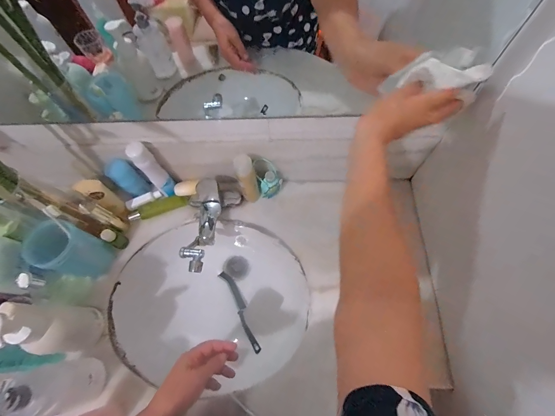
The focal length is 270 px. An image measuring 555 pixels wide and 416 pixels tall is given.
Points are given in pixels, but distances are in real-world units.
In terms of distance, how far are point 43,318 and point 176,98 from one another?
2.138 feet

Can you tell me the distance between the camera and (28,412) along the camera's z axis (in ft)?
1.248

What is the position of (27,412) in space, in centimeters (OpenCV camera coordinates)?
(-34.7, 28.4, 38.0)

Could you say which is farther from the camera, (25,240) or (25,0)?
(25,0)

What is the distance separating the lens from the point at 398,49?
0.414 meters

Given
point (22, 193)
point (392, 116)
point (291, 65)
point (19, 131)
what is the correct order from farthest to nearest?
point (291, 65), point (19, 131), point (22, 193), point (392, 116)

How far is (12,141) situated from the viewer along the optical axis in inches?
22.40

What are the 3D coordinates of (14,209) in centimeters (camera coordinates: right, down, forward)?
(-50.4, 0.3, 52.2)

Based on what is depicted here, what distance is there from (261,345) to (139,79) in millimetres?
758

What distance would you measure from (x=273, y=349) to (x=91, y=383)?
1.124ft

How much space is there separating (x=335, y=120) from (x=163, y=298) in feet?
1.913

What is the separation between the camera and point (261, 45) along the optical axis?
2.715 ft

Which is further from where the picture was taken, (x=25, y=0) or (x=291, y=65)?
(x=291, y=65)

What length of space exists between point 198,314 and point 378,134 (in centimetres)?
60.8

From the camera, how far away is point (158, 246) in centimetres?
68.5

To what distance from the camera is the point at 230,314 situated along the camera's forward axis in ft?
2.333

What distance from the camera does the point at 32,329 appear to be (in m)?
0.426

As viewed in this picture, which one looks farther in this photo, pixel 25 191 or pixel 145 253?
pixel 145 253

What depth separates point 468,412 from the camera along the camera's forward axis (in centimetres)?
43.5

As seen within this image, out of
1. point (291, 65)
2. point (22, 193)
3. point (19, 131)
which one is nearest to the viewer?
point (22, 193)

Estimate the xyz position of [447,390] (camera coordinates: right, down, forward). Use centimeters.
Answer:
(29.9, 32.1, 47.9)

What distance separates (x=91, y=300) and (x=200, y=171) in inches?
13.92

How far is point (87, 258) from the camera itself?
1.808 feet
